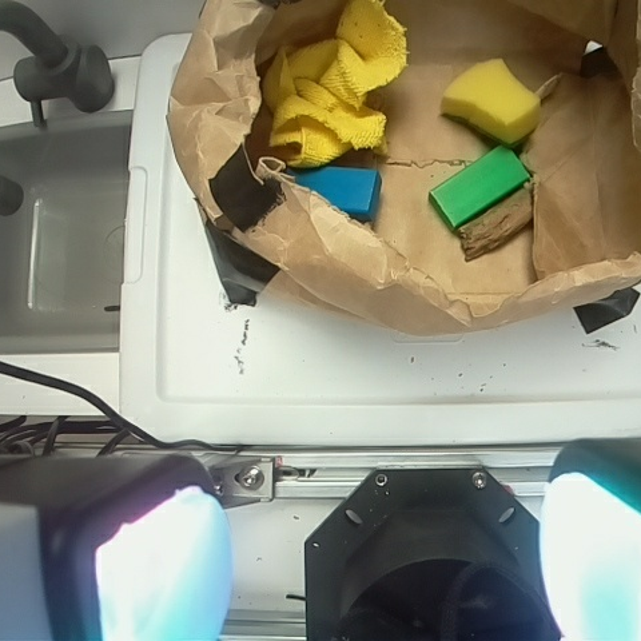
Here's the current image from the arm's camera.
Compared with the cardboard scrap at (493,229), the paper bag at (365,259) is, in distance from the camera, closer.
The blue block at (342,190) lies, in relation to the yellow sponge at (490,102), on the left side of it in the image.
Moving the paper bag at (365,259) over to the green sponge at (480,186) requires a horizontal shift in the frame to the right.
